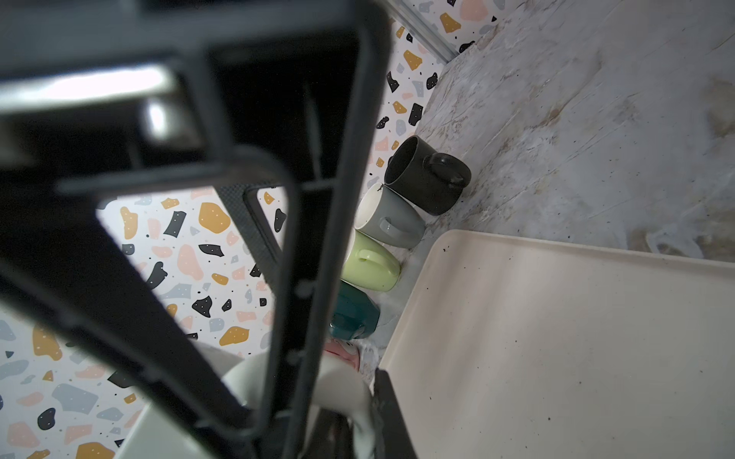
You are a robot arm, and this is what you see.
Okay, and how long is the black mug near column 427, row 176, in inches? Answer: about 4.8 inches
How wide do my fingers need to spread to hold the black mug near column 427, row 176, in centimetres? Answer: about 8.3 centimetres
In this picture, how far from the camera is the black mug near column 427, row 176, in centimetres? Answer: about 37.0 centimetres
